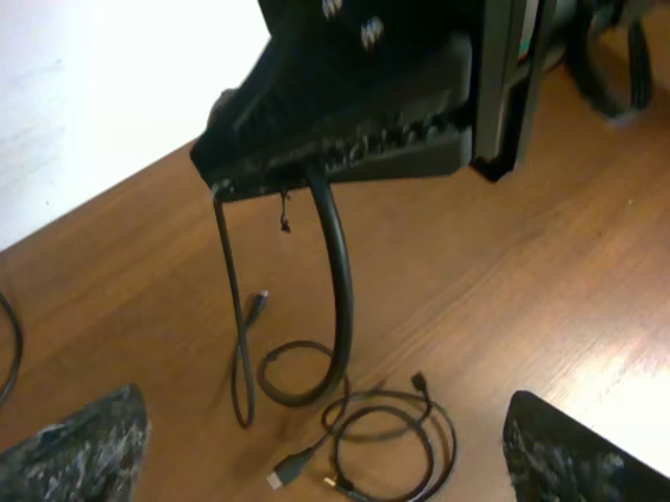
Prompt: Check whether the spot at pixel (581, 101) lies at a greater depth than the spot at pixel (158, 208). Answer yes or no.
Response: Yes

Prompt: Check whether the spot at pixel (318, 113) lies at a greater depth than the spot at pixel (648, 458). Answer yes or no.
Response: No

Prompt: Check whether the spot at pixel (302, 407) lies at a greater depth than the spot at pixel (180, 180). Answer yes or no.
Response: No

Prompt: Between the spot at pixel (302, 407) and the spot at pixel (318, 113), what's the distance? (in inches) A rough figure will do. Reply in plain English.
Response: That's roughly 18in.

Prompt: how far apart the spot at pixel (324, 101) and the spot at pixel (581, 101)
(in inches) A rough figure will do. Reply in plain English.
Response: Estimated: 32in.

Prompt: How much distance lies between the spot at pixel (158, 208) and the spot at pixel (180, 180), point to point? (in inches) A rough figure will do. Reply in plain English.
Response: Around 2in, point to point.

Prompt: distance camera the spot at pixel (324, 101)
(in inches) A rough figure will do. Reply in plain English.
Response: Estimated at 5in.

